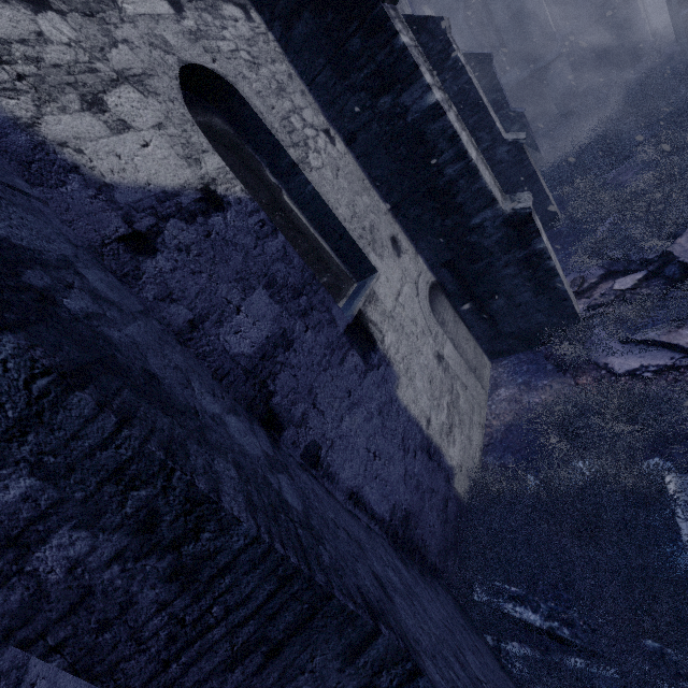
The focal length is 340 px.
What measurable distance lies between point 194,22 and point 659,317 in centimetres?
613

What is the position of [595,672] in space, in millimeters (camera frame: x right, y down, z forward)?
(1830, 2394, 2508)

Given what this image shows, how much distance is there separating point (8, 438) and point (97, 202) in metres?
1.79

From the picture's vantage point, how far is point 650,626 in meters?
2.45

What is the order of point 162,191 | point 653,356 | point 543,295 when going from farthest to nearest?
point 543,295 → point 653,356 → point 162,191

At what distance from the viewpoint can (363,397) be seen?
332 cm

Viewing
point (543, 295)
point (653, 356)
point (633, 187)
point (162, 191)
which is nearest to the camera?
point (162, 191)

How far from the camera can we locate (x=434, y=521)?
139 inches

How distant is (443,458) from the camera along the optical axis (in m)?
4.01

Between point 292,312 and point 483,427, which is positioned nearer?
point 292,312

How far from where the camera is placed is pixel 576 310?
5.02 metres

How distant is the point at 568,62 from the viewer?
1362 centimetres

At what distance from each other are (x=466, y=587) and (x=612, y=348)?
136 inches

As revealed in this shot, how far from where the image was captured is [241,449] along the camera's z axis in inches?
62.8

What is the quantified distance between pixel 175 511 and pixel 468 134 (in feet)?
17.1

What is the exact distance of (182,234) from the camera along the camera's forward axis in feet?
8.01

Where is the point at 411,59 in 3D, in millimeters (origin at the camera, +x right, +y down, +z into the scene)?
(750, -3172, 3838)

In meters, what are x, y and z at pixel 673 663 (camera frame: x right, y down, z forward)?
(2.19, 2.12, 2.29)

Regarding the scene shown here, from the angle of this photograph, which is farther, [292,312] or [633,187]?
[633,187]

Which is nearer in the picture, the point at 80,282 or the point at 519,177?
the point at 80,282

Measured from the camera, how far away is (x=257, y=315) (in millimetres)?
2703

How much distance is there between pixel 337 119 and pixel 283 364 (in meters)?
3.58

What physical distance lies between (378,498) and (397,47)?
4.72 m
